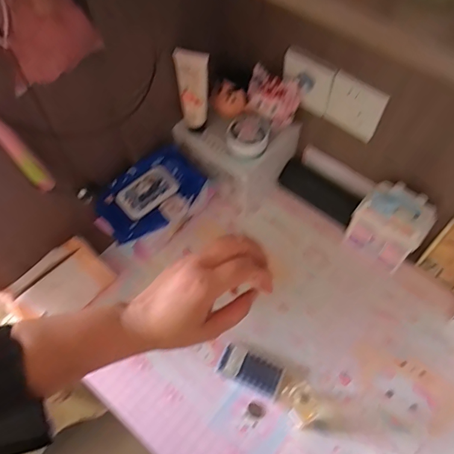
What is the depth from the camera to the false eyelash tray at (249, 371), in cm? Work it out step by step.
Edge pixels: (221, 356), (279, 384)
Actual size across the view ≈ 10.0 cm
Apparent size = √((279 - 221)² + (384 - 356)²) = 64 px
Focal length ≈ 420 px
Distance from the camera = focal length · actual size / apparent size = 420 · 10.0 / 64 = 65.6 cm
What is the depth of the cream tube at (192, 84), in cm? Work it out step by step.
Edge pixels: (191, 50), (188, 128)
Actual size across the view ≈ 12.7 cm
Apparent size = √((191 - 188)² + (128 - 50)²) = 78 px
Distance from the camera = focal length · actual size / apparent size = 420 · 12.7 / 78 = 68.4 cm
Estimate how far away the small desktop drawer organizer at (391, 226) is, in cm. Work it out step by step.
Edge pixels: (424, 194), (378, 259)
Actual size across the view ≈ 13.4 cm
Apparent size = √((424 - 378)² + (259 - 194)²) = 80 px
Distance from the camera = focal length · actual size / apparent size = 420 · 13.4 / 80 = 70.3 cm
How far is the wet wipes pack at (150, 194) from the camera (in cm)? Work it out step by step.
Edge pixels: (101, 229), (191, 162)
Actual size across the view ≈ 19.2 cm
Apparent size = √((191 - 101)² + (229 - 162)²) = 112 px
Distance from the camera = focal length · actual size / apparent size = 420 · 19.2 / 112 = 72.0 cm
